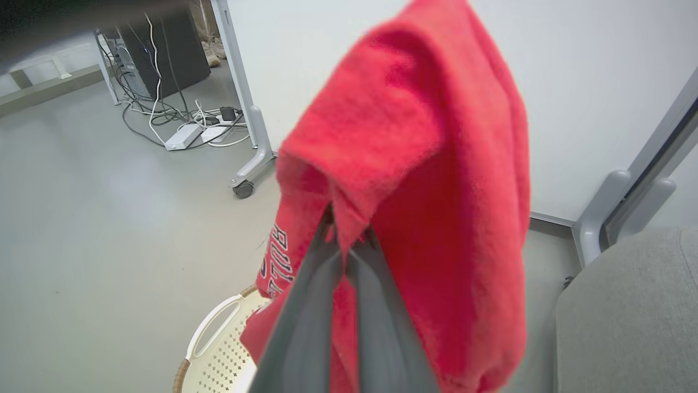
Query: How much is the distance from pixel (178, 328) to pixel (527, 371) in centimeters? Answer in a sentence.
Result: The actual distance between pixel (178, 328) and pixel (527, 371) is close to 70.0 cm.
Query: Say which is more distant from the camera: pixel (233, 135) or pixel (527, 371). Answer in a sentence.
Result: Of pixel (233, 135) and pixel (527, 371), the more distant from the viewpoint is pixel (233, 135).
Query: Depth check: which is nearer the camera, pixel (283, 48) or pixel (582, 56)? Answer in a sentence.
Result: When pixel (283, 48) and pixel (582, 56) are compared by distance to the camera, the closer is pixel (582, 56).
